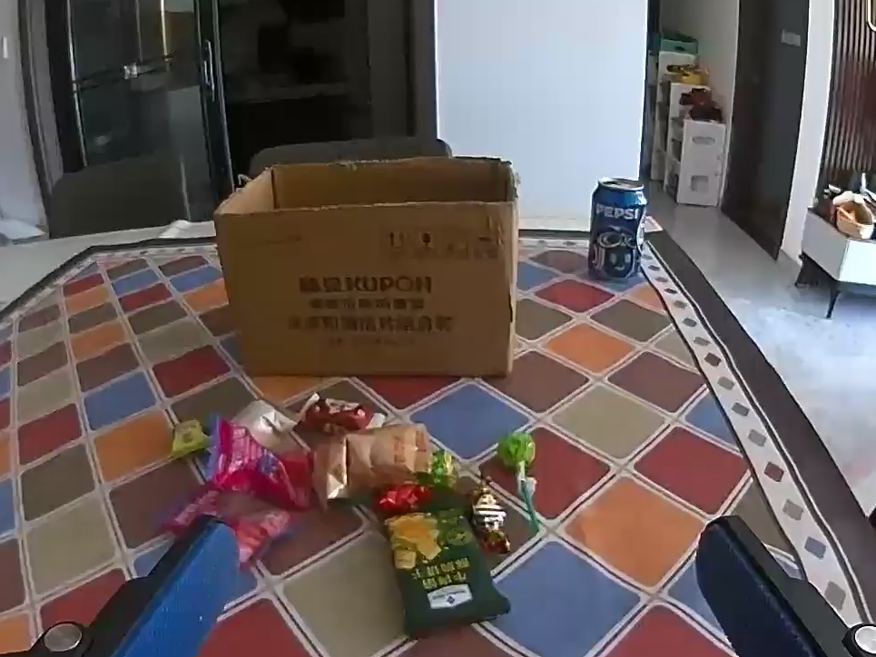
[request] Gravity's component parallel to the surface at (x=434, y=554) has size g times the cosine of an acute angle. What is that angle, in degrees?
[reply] 86
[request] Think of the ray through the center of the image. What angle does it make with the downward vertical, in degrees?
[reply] 62
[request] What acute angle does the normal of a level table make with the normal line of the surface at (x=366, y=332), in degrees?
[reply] 85
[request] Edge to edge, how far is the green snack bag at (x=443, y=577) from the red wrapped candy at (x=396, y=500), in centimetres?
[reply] 1.3
